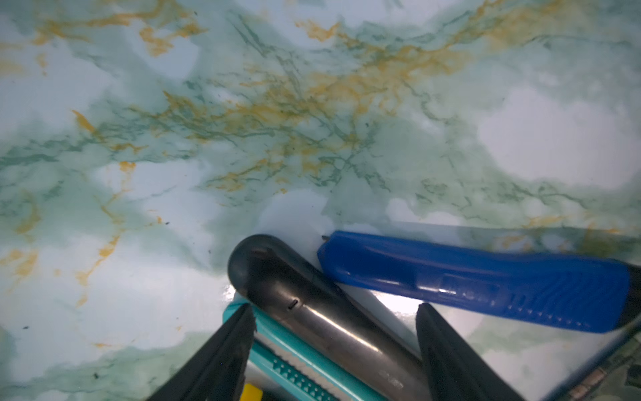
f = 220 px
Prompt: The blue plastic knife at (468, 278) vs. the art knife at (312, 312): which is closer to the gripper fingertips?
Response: art knife

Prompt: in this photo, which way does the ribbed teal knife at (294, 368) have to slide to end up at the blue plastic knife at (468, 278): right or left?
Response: right

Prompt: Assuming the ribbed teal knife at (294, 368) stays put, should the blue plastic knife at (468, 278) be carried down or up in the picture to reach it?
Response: down

